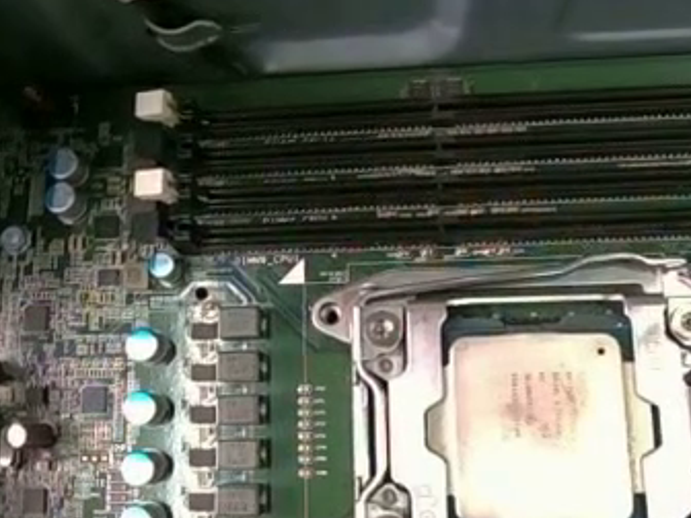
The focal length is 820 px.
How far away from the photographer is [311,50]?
0.21m

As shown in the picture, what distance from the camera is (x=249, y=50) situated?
208 mm

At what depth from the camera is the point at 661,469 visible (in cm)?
17.9

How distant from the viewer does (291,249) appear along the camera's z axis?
202 mm

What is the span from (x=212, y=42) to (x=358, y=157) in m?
0.05

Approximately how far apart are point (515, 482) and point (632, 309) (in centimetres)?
4.7

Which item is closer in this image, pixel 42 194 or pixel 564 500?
pixel 564 500

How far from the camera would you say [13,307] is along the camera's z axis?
0.20 m

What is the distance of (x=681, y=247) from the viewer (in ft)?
0.64

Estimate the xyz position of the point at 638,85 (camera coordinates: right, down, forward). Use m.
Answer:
(0.072, -0.043, 0.204)

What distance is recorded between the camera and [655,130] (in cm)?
19.9

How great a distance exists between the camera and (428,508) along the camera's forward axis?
0.18m

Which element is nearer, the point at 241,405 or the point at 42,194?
the point at 241,405

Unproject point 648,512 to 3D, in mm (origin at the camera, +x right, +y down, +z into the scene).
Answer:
(65, 55, 178)

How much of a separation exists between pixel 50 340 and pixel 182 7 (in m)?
0.09

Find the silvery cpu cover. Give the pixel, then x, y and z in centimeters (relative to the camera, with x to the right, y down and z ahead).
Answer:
(399,403), at (1.2, 3.3, 18.7)

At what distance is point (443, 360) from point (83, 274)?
0.305 feet
